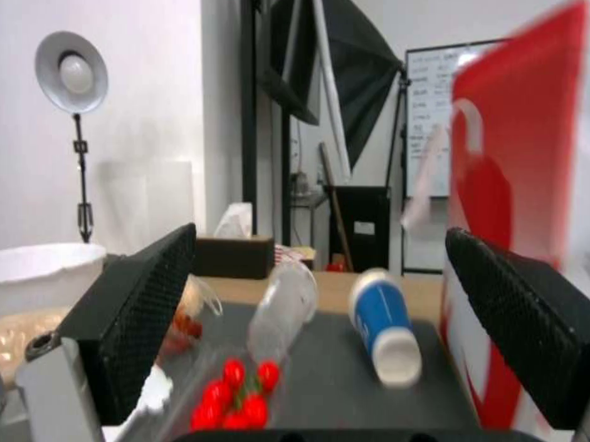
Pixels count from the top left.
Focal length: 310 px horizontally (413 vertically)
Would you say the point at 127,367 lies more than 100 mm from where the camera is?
no
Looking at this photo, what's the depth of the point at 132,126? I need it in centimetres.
92.7
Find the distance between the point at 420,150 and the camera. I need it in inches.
98.9
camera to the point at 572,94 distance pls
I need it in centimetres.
19.3
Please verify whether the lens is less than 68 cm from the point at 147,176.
no
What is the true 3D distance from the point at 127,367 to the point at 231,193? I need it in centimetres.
99.6
